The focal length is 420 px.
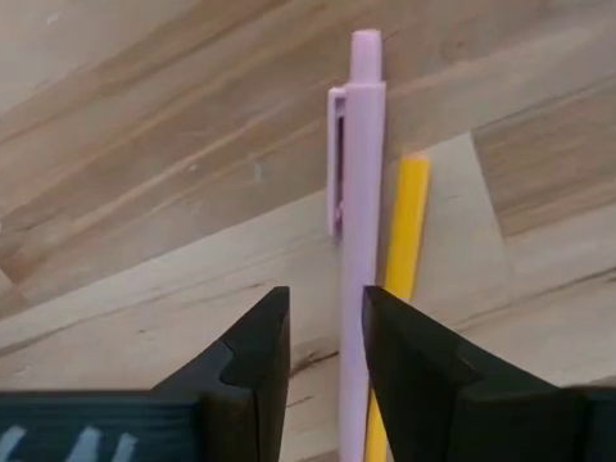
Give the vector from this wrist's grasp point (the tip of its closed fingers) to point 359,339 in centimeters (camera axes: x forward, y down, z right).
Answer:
(1.6, 1.4, 1.0)

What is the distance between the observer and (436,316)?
12.3 centimetres

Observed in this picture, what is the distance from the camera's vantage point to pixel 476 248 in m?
0.11

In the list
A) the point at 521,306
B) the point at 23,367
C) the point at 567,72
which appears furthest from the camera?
the point at 23,367

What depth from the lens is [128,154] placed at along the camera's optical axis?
0.363ft

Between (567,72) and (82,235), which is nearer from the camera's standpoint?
(567,72)

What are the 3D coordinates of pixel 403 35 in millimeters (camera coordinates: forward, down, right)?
(95, -45, 22)

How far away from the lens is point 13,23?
99mm

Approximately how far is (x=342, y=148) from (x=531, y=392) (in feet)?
0.23

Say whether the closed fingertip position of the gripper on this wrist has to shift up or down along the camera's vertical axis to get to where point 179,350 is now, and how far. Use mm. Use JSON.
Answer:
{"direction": "down", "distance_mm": 21}

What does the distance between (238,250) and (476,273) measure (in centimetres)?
6.7

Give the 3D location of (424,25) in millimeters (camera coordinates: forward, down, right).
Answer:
(94, -46, 26)

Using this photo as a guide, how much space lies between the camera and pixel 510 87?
0.10 m

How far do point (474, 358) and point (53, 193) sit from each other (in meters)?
0.12

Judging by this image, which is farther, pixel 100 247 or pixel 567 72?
pixel 100 247

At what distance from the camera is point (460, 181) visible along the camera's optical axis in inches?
4.23

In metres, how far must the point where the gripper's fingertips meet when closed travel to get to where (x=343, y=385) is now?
0.04

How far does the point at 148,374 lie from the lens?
0.14 metres

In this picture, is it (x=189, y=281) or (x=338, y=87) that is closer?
(x=338, y=87)

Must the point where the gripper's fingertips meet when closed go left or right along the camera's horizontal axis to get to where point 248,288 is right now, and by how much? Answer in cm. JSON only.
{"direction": "left", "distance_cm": 2.4}

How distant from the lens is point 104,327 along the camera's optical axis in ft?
0.44

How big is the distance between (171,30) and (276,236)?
58mm

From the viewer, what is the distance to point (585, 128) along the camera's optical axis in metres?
0.10

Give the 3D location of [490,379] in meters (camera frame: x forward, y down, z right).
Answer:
(0.062, 0.022, 0.027)

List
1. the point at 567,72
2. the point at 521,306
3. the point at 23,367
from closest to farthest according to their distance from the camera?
the point at 567,72, the point at 521,306, the point at 23,367

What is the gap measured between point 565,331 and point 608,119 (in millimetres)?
60

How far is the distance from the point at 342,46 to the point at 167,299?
0.09m
